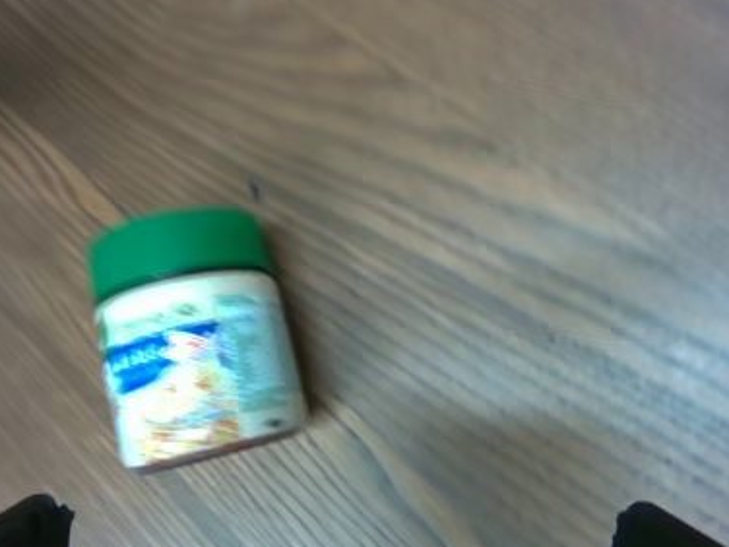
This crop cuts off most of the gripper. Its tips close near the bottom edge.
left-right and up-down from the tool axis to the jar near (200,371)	Left 2.0 inches and down 1.4 inches
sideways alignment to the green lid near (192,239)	Left 2.3 inches
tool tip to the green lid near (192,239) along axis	5.4 inches
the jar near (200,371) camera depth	8.1 inches
